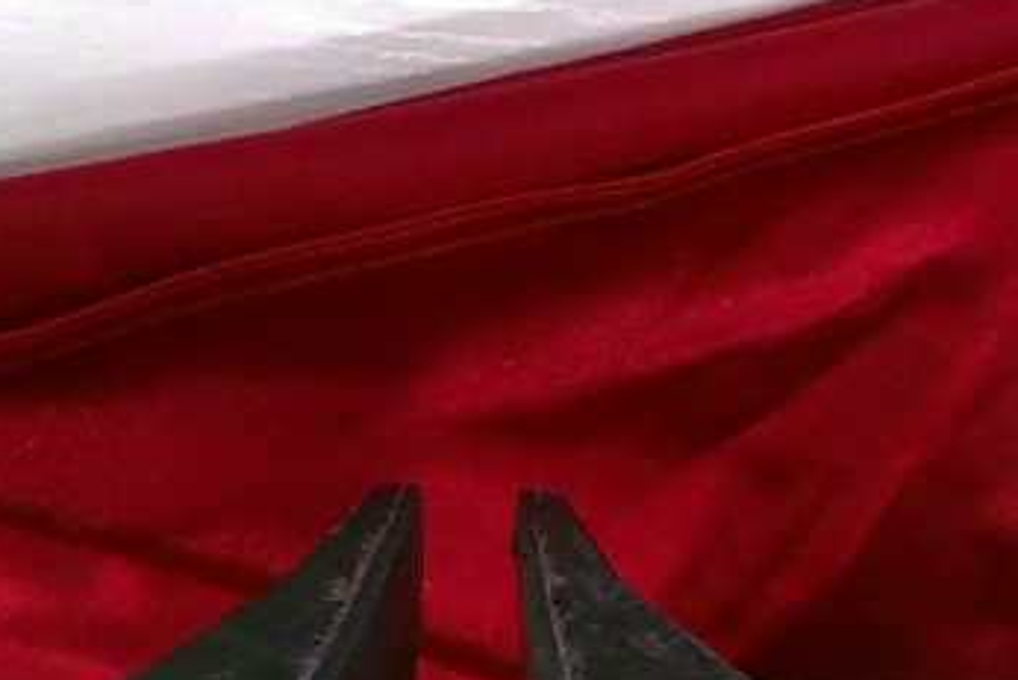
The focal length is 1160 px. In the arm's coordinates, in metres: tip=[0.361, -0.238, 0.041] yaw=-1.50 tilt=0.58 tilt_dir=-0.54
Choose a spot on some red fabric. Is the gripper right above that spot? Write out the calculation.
Red fabric: at (839, 289)
Spot straight below the gripper: (405, 415)
Error right in the image ≈ 0.072 m
Error up in the image ≈ 0.012 m
Image right, in the arm's axes = (cos(yaw), sin(yaw)) = (cos(-1.50), sin(-1.50)) = (0.071, -0.997)
Image up, in the arm's axes = (-sin(yaw), cos(yaw)) = (0.997, 0.071)
Move = error right × image right + error up × image up = 0.072 × (0.071, -0.997) + 0.012 × (0.997, 0.071) = (0.017, -0.071) m
New position = tip + move = (0.361, -0.238) + (0.017, -0.071) = (0.378, -0.309) m
Length of the move = √(0.017² + (-0.071)²) = 0.073 m
Lined up (within 0.02 m)? 0.073 ≥ 0.02, so no
